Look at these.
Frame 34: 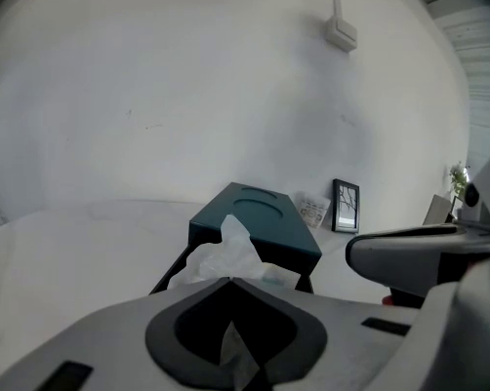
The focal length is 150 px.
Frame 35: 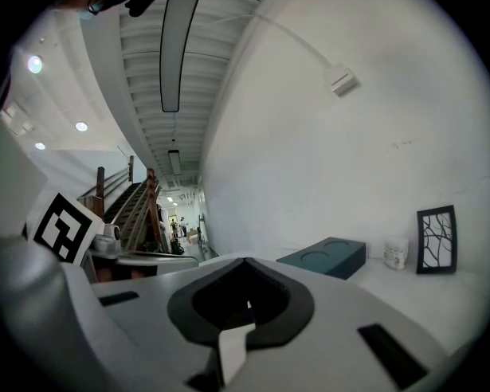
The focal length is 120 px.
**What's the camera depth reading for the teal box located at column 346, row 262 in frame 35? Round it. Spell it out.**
Twenty-three centimetres

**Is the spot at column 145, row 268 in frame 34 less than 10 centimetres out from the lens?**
No

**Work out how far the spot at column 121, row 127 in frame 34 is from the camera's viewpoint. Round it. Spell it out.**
Twenty-eight centimetres

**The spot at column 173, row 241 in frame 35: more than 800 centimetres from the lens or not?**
No

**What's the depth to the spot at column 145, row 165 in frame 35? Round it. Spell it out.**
Two hundred twenty-seven centimetres

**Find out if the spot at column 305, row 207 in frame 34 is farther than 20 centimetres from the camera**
Yes

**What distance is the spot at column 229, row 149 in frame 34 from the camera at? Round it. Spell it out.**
Thirty-four centimetres

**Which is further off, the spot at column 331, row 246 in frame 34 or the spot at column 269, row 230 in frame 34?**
The spot at column 331, row 246 in frame 34

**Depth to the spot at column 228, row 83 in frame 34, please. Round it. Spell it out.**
Thirty centimetres

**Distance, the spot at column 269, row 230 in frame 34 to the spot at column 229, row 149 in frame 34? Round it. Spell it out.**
Twenty-four centimetres

